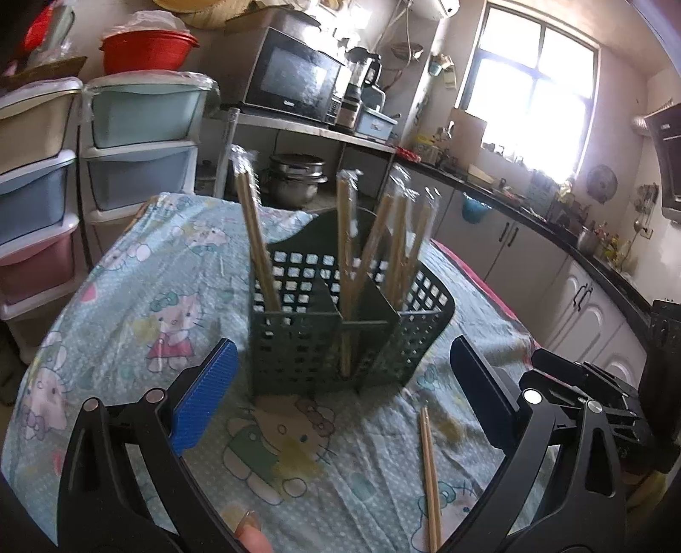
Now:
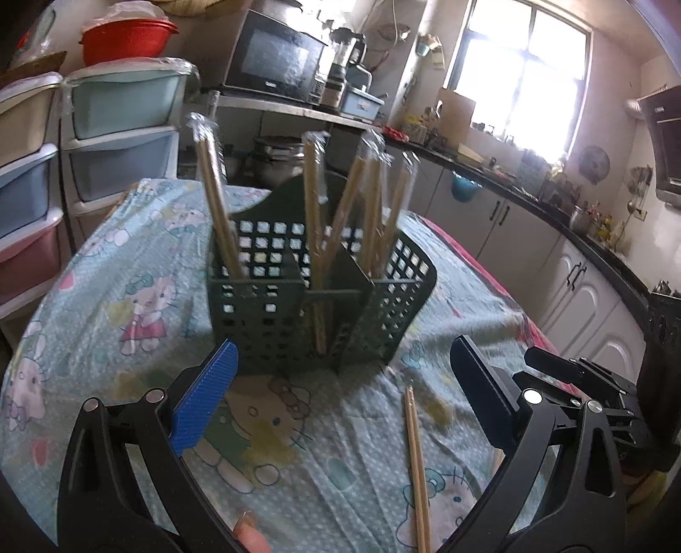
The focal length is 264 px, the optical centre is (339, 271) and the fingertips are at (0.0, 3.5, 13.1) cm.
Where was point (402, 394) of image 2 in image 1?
[417, 414]
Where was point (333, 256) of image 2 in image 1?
[361, 287]
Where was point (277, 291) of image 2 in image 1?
[313, 322]
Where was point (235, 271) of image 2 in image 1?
[270, 299]
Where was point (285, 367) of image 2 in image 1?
[312, 389]
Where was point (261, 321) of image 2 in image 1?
[295, 348]
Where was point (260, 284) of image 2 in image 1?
[299, 316]
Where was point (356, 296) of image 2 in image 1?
[382, 326]
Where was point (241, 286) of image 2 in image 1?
[280, 316]
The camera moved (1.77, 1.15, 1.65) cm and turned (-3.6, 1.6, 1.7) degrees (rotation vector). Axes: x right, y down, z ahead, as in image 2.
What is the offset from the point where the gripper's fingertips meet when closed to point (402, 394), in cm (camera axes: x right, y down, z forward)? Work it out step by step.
In image 1: (417, 414)
Lens distortion: too large to triangulate
Depth ≈ 22.9 cm
Right of the camera ≈ 6.0 cm
Down from the camera ≈ 11.9 cm
Offset = (right, down, depth) - fingertips = (6.0, 11.9, 22.9) - (0.0, 3.5, 13.1) = (6.0, 8.4, 9.8) cm
Would closing now pinch that exact spot? no
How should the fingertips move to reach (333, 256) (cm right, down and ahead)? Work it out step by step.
In image 1: (361, 287)
Lens distortion: small
Corrected for the turn = (361, 287) rotated by (3.6, -1.6, -1.7) degrees = (354, 270)
Disparity in x = 354 - 333 = 21 px
Pixels from centre = 354 - 339 = 15 px
Depth = (focal length × move right - pixels from centre × move ahead) / disparity = (264 × 1.77 - 15 × 1.65) / 21 = (467.28 - 24.75) / 21 = 442.53 / 21 = 21.1 cm
Right of the camera = (x - centre x) × depth / focal length = (333 - 339) × 21.1 / 264 = -0.5 cm
Down from the camera = (y - centre y) × depth / focal length = (256 - 271) × 21.1 / 264 = -1.2 cm
Offset = (right, down, depth) - fingertips = (-0.5, -1.2, 21.1) - (0.0, 3.5, 13.1) = (-0.5, -4.7, 8.0) cm
Would closing now pinch that exact spot? no
